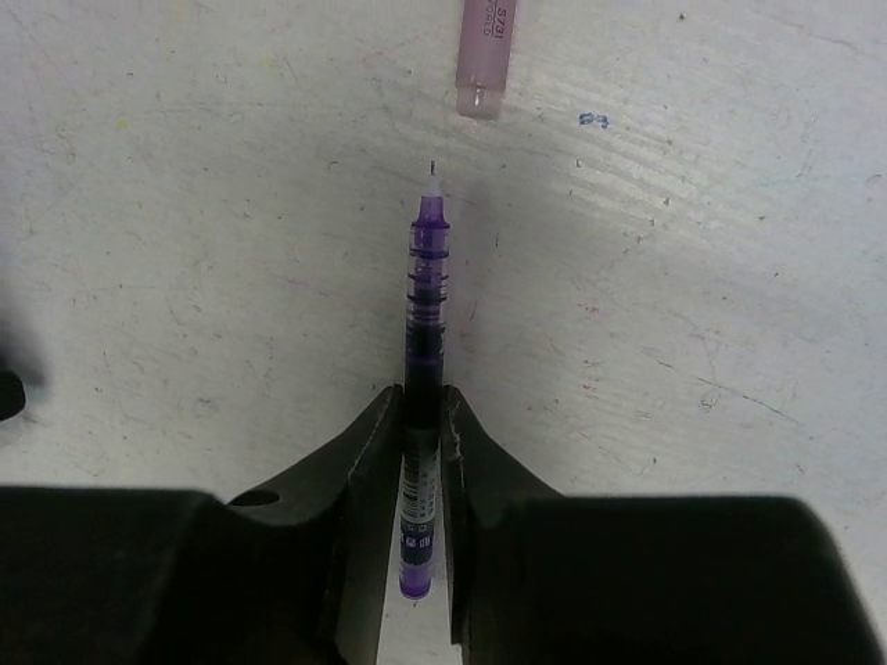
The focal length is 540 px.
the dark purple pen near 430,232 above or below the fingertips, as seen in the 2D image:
above
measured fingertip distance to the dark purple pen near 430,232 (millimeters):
47
